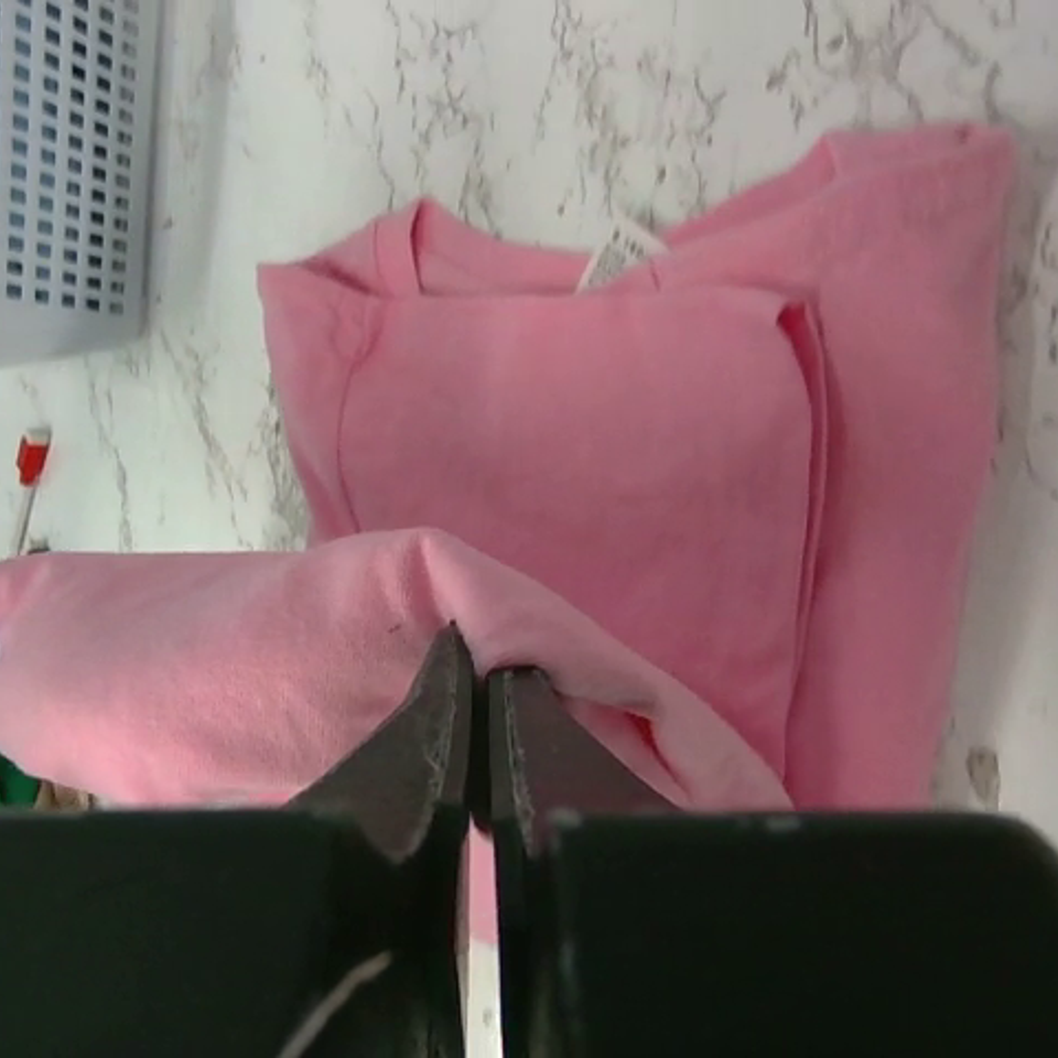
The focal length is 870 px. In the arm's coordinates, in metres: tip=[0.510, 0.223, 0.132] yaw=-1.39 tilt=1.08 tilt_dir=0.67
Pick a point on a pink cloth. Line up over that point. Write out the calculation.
Pink cloth: at (728, 446)
Going straight down, the gripper lands at: (743, 616)
Gap right in the image ~ -0.004 m
Gap up in the image ~ 0.045 m
Image right, in the arm's axes = (cos(yaw), sin(yaw)) = (cos(-1.39), sin(-1.39)) = (0.180, -0.984)
Image up, in the arm's axes = (-sin(yaw), cos(yaw)) = (0.984, 0.180)
Move = gap right * image right + gap up * image up = -0.004 * (0.180, -0.984) + 0.045 * (0.984, 0.180) = (0.044, 0.012) m
Target = tip + move = (0.510, 0.223) + (0.044, 0.012) = (0.554, 0.235) m
Length of the move = sqrt(0.044**2 + 0.012**2) = 0.046 m
Lined up before moving (within 0.02 m)? 0.046 >= 0.02, so no
